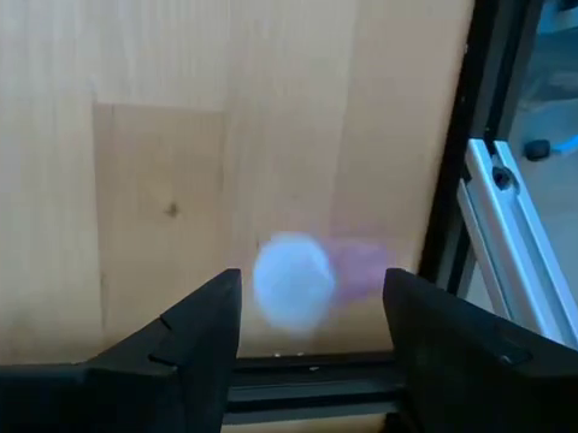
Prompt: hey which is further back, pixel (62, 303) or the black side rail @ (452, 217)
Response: black side rail @ (452, 217)

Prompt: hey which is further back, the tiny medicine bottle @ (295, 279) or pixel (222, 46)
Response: tiny medicine bottle @ (295, 279)

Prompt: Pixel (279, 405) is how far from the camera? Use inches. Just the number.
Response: 6.7

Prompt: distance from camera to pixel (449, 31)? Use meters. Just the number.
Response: 0.159

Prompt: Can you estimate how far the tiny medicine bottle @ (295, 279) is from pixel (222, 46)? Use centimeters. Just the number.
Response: 10.1

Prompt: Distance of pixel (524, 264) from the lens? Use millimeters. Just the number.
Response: 148

